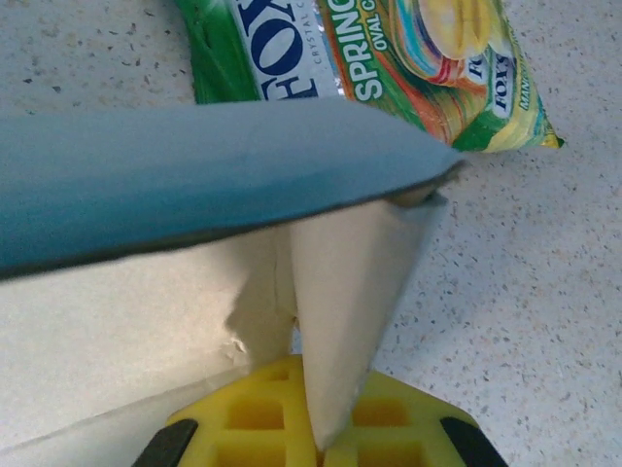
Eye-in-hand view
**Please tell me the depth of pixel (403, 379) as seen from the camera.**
The depth is 15.3 cm.

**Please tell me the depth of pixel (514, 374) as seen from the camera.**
The depth is 17.4 cm.

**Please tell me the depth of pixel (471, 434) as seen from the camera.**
The depth is 5.8 cm.

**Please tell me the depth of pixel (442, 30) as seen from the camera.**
The depth is 14.9 cm.

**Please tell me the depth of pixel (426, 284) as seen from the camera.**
The depth is 16.7 cm.

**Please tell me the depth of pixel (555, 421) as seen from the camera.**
The depth is 17.6 cm.

